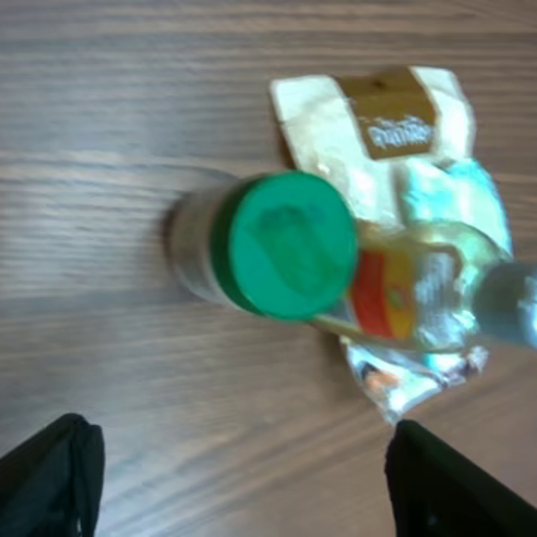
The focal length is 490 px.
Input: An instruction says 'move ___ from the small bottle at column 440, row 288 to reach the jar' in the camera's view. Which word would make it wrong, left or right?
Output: right
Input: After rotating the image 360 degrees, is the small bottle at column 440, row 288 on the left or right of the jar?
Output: right
